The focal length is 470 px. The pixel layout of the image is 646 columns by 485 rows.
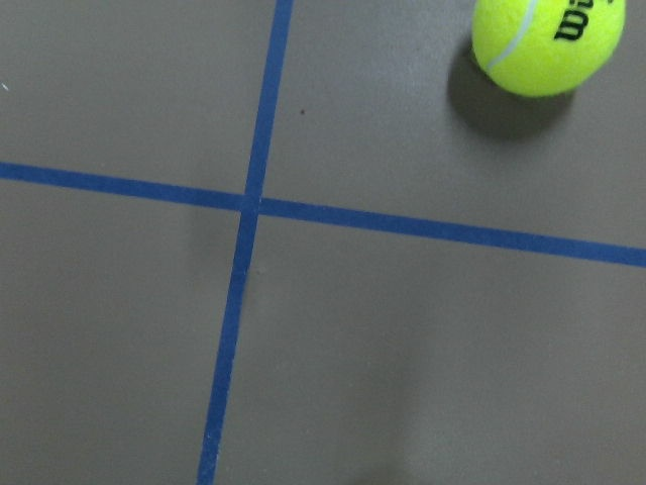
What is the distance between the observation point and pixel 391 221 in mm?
263

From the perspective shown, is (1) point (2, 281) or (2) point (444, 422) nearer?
(2) point (444, 422)

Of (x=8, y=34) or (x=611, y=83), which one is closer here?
(x=611, y=83)

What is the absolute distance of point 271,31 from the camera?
0.27 m

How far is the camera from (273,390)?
26.4 centimetres

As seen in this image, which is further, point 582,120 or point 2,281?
point 2,281

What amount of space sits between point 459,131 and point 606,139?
0.08m

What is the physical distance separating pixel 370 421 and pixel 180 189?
171 mm

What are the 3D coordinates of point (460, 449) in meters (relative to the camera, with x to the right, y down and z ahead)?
(0.076, 0.115, 0.256)

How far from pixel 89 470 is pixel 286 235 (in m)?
0.18

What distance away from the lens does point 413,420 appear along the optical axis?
258 millimetres

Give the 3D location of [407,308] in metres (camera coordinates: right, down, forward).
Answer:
(0.047, 0.038, 0.261)

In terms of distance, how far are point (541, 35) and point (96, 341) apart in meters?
0.28

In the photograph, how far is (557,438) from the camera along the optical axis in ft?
0.83

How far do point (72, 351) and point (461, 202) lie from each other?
241mm

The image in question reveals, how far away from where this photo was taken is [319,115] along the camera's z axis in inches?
10.54

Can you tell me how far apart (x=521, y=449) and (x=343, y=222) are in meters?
0.16

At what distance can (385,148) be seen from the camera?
26.4cm

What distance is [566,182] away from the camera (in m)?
0.26

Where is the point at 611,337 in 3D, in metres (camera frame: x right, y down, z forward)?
(0.157, 0.053, 0.253)

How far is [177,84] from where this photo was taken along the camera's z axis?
0.899ft
